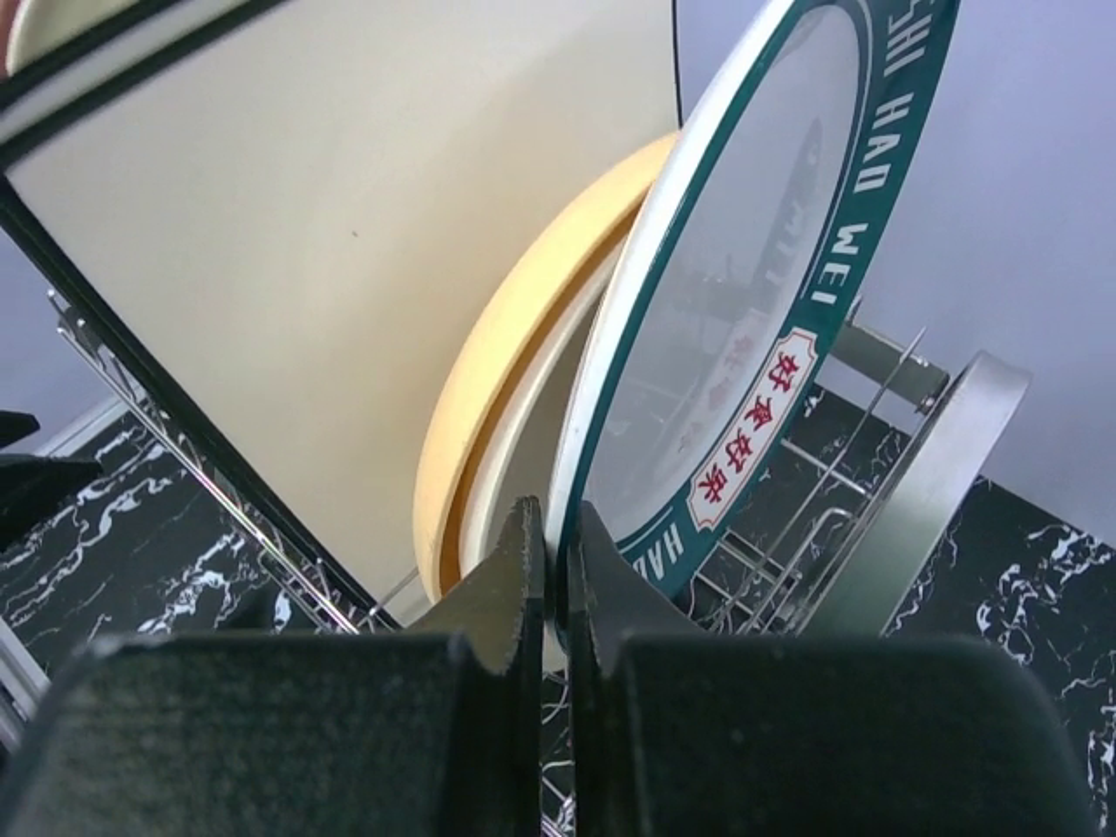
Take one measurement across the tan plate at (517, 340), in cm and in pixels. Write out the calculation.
Real size ~ 11.2 cm
Opposite edges: (417, 563), (605, 174)
Size in the image = sqrt((605 - 417)**2 + (563 - 174)**2) = 432 px
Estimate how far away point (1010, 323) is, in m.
0.54
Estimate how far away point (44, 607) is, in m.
0.64
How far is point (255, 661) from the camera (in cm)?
3.3
